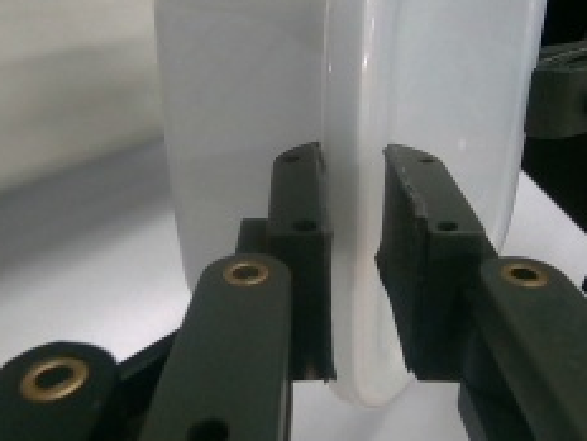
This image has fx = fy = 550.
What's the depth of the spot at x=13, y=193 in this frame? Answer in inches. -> 11.1 in.
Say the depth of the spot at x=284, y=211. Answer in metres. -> 0.090 m.
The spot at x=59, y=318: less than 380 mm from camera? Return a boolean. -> True
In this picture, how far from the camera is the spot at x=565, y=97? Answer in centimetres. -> 17.1 cm.
